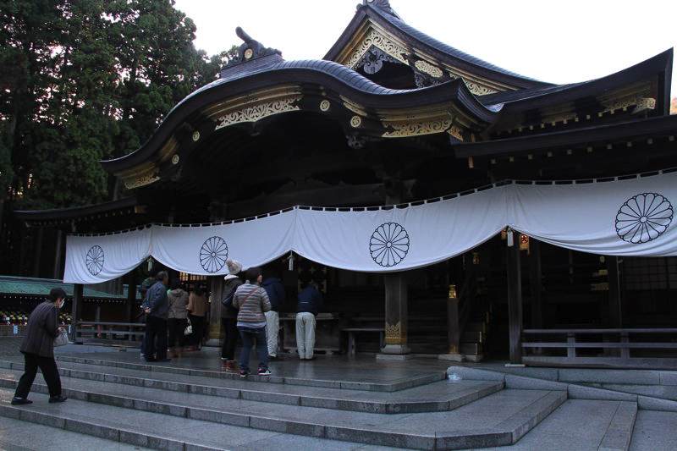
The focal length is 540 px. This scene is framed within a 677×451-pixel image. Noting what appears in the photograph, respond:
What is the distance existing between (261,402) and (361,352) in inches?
204

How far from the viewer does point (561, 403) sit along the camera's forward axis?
22.6ft

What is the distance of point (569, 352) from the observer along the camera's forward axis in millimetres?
8102

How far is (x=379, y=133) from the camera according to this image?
955 centimetres

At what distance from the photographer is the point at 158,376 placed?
814cm

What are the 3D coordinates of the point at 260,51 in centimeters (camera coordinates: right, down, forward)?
(-170, -379, 1180)

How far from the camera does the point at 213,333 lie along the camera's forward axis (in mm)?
12430

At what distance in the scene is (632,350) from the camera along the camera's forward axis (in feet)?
31.6

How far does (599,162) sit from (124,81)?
22179 millimetres

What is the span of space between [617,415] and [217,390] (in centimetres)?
468

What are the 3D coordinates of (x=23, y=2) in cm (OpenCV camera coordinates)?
(-1149, -814, 1980)

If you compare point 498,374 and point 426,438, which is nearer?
point 426,438

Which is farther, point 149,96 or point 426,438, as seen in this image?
point 149,96

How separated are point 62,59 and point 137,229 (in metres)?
12.3

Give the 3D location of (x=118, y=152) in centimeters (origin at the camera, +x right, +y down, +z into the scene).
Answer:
(-982, -324, 2420)

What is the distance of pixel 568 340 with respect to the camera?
26.7 ft

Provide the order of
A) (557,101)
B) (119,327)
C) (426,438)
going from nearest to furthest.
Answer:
(426,438) < (557,101) < (119,327)

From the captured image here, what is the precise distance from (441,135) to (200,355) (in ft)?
20.5

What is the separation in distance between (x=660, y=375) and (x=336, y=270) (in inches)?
307

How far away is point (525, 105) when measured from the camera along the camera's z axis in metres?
9.66

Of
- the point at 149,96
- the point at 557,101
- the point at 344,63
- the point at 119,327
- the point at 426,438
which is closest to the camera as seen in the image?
the point at 426,438

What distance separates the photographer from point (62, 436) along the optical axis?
5602 mm

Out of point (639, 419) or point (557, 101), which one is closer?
point (639, 419)
